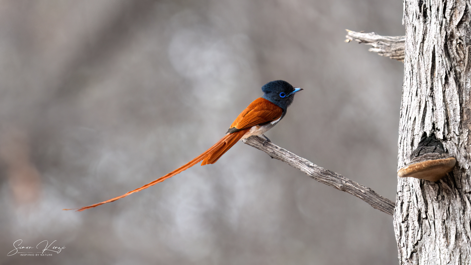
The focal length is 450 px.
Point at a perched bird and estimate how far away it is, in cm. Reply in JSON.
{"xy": [240, 127], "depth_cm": 56.4}
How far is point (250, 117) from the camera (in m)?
0.575
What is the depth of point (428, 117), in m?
0.448
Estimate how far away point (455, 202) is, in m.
0.429
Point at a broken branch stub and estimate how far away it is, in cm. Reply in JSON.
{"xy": [380, 43], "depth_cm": 65.4}
